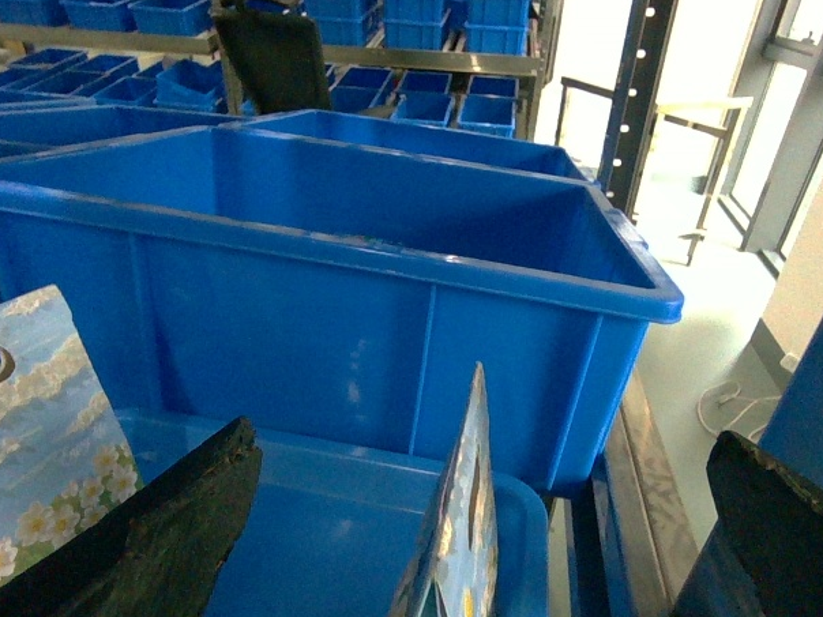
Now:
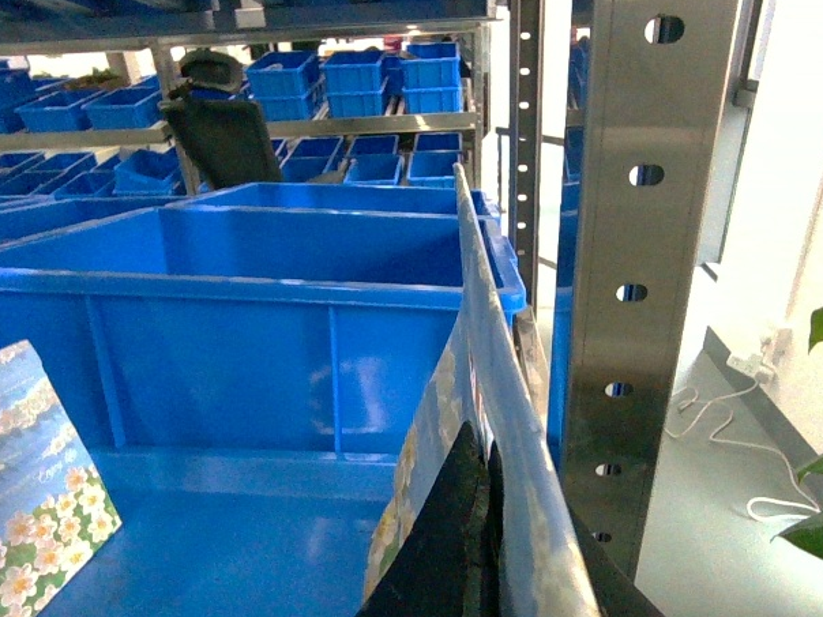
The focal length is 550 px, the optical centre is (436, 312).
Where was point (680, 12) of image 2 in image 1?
out of view
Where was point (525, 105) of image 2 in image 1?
[641, 54]
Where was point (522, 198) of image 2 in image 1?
[617, 163]
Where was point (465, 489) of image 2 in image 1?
on the gripper
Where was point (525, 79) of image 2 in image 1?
[648, 22]
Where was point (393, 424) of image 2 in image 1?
hidden
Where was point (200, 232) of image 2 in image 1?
[255, 161]
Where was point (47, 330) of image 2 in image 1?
[82, 267]
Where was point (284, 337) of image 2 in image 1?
[366, 313]
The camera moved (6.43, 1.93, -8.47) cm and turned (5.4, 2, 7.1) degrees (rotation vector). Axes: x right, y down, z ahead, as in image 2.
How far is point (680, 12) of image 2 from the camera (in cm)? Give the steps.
Same point in image 1: out of view, so can't triangulate
Estimated depth: about 18.3 cm
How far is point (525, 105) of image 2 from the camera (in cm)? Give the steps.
Same point in image 1: (641, 54)
Lens distortion: small
Without the rotation = (641, 54) rotated by (-5.4, -2, -7.1) degrees = (583, 96)
Disparity in x = 583 - 525 = 58 px
Pixels from centre = 583 - 436 = 147 px
Depth = (focal length * move right - pixels from centre * move ahead) / disparity = (550 * 6.43 - 147 * (-8.47)) / 58 = (3536.5 - (-1245.09)) / 58 = 4781.59 / 58 = 82.4 cm
